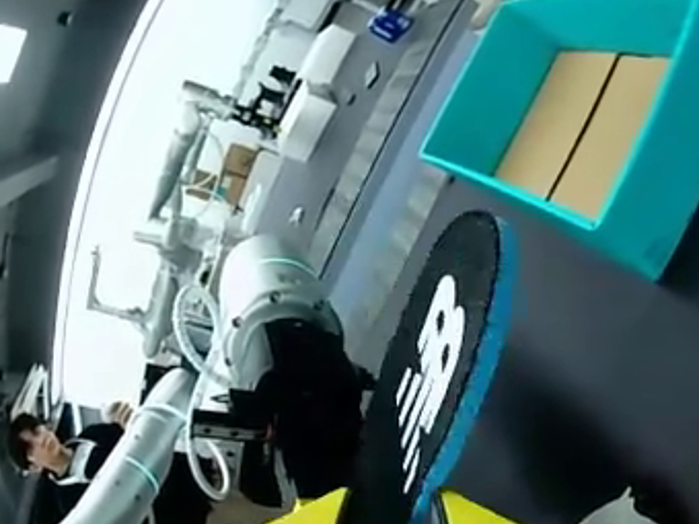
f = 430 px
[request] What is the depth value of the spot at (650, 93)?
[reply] Approx. 43.0 cm
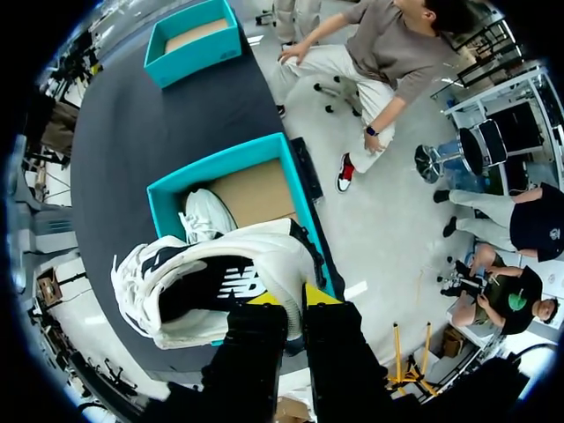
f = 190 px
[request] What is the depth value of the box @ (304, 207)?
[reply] Approx. 32.9 cm
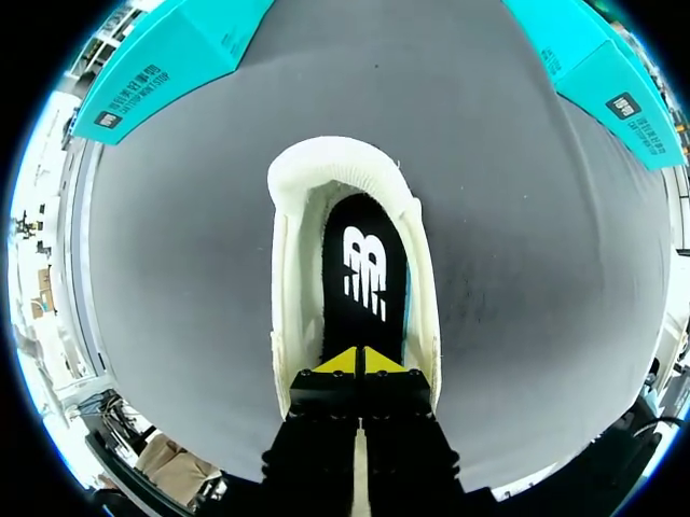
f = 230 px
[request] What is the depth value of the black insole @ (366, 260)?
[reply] Approx. 13.6 cm
